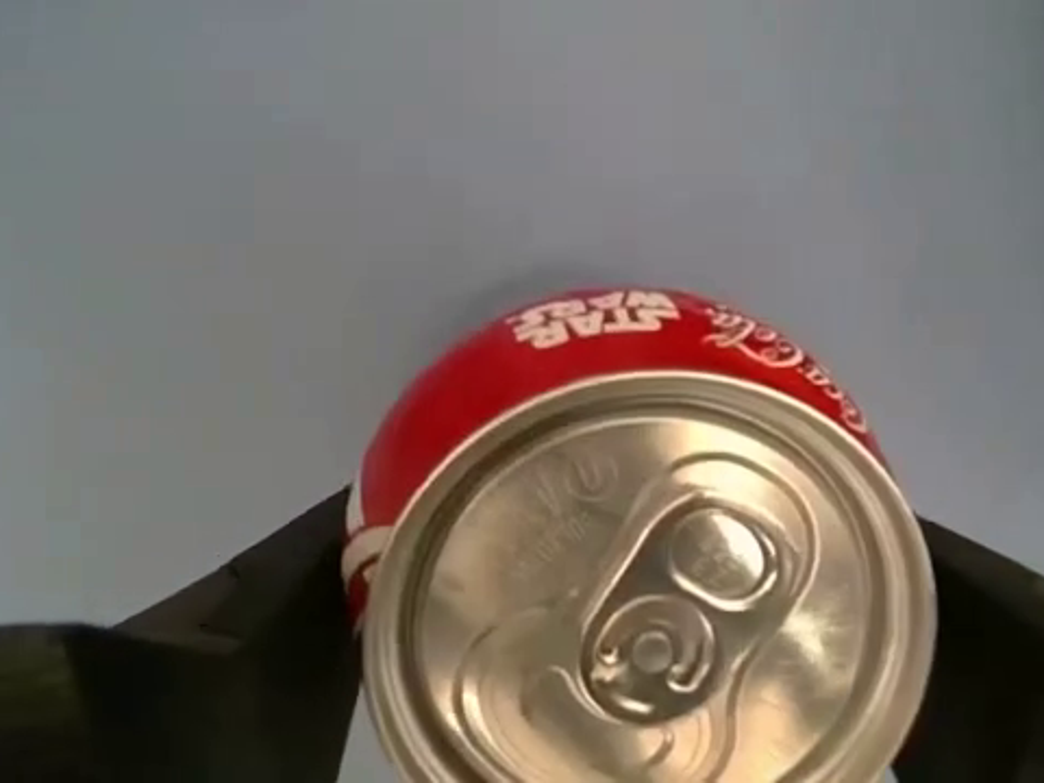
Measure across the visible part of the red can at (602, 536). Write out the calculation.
Physical size ≈ 5.8 cm
Edges: (349, 536), (918, 536)
Size in pixels = 918 - 349 = 569 px
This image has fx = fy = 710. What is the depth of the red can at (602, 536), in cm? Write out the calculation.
Depth = focal length · physical size / size in pixels = 710 · 5.8 / 569 = 7.2 cm
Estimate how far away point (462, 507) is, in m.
0.068
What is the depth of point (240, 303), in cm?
16.9
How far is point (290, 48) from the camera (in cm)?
16.0
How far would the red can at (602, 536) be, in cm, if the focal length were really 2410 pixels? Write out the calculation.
Depth = focal length · physical size / size in pixels = 2410 · 5.8 / 569 = 24.6 cm
